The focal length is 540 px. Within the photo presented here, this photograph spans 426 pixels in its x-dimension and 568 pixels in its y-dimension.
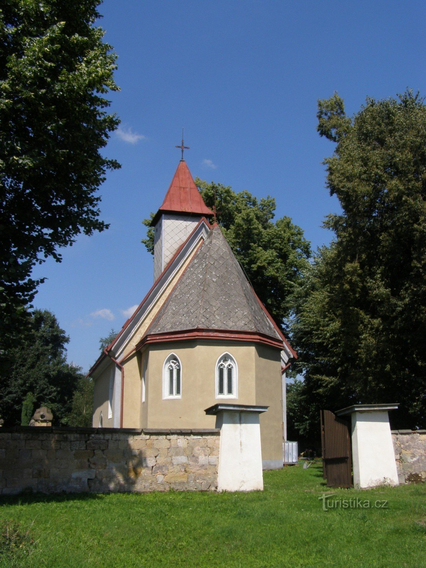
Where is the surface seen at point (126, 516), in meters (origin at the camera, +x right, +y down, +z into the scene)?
(-1.46, 3.93, 9.05)

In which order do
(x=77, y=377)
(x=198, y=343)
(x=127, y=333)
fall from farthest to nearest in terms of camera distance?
(x=77, y=377), (x=127, y=333), (x=198, y=343)

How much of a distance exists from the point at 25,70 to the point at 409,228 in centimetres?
1267

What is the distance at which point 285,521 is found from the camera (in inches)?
342

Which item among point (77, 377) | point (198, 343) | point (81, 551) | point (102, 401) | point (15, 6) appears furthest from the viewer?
point (77, 377)

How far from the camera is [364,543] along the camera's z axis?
24.5ft

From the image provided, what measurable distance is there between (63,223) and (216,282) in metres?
8.87

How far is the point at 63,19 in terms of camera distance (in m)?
11.2

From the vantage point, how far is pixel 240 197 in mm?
36531

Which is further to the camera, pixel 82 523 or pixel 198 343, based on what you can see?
pixel 198 343

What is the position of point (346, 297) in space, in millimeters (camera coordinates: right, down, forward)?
(4927, 491, 19734)

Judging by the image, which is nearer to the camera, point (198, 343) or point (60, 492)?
point (60, 492)

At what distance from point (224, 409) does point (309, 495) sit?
2.53 meters

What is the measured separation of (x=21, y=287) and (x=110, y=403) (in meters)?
14.2

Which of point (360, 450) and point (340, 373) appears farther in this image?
point (340, 373)

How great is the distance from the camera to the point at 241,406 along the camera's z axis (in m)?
12.2

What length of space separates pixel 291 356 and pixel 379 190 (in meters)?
8.20

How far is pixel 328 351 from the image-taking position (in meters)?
31.1

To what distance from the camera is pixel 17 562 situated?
6242mm

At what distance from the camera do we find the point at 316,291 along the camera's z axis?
29453 mm

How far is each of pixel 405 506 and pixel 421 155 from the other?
12.4 meters

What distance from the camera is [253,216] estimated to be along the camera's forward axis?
110 feet

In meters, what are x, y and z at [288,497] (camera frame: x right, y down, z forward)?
(1.55, 4.40, 11.04)
